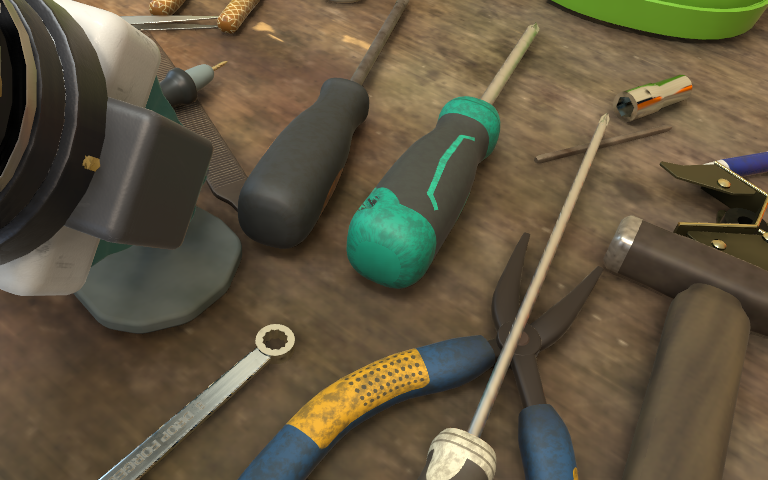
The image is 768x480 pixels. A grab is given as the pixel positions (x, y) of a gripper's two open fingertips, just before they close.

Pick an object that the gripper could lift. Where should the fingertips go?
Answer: [[375, 177], [489, 222]]

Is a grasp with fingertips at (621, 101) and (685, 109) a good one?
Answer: No

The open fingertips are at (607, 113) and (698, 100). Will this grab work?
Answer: Yes

